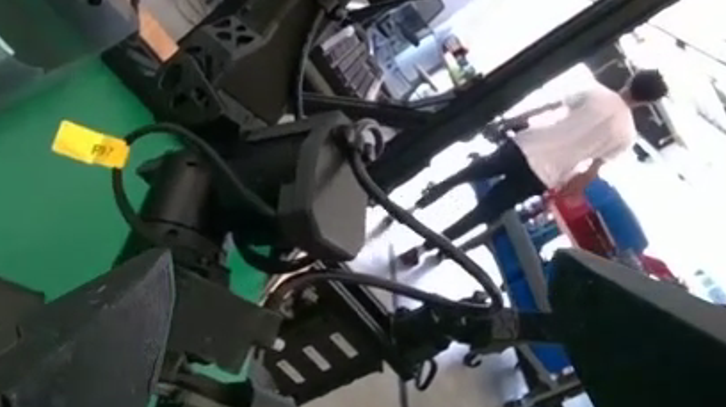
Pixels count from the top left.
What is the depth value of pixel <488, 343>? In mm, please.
Around 732 millimeters.

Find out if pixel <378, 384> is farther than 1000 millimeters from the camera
Yes.

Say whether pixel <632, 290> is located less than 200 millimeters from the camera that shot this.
Yes.

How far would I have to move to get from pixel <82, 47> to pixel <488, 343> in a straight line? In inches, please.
Around 22.2 inches.

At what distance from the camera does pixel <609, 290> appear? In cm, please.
Around 9.1 centimeters.

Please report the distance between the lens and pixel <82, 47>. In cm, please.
Around 47.5 centimeters.

